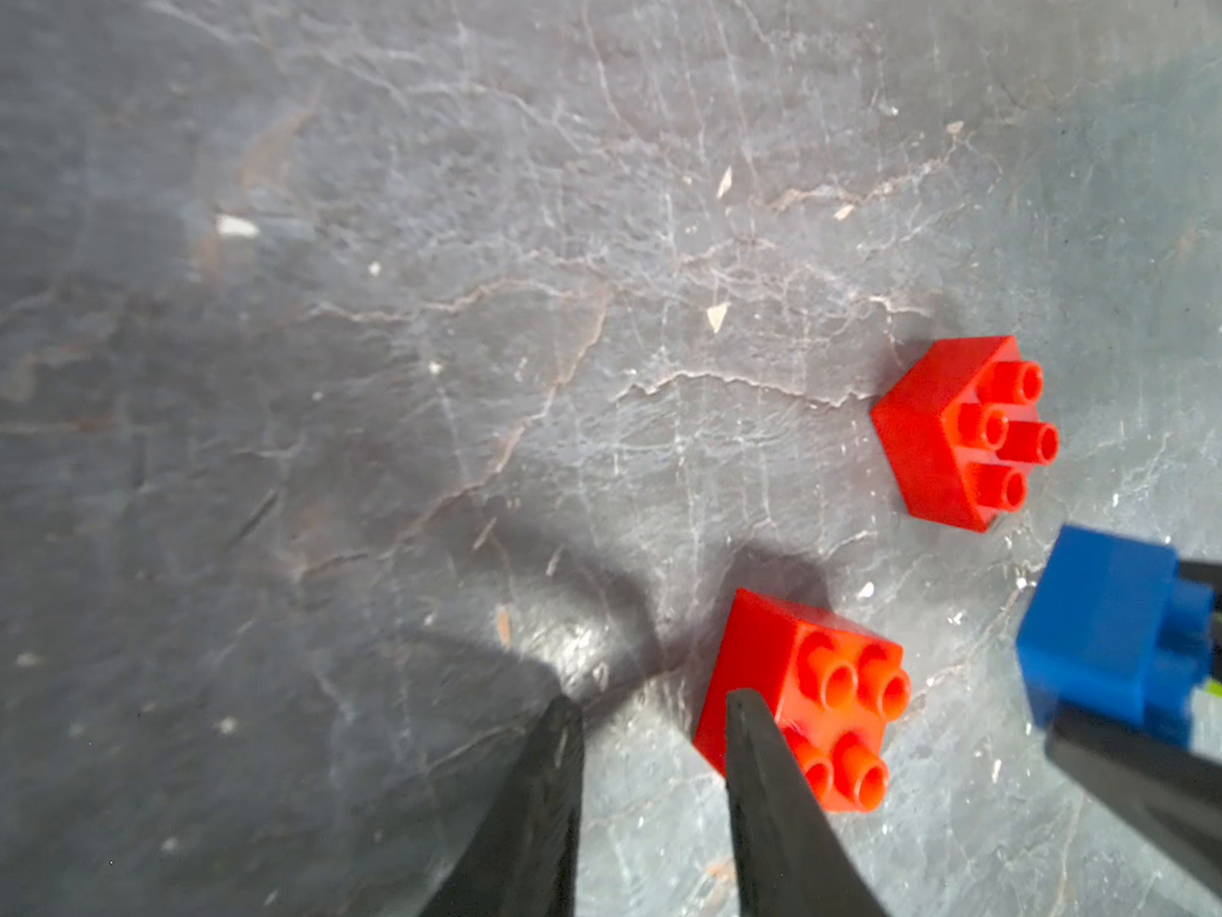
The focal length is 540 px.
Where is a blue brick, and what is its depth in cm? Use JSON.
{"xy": [1114, 648], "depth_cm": 10.5}
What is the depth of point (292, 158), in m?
0.073
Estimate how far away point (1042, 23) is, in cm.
15.8
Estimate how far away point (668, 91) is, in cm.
10.0
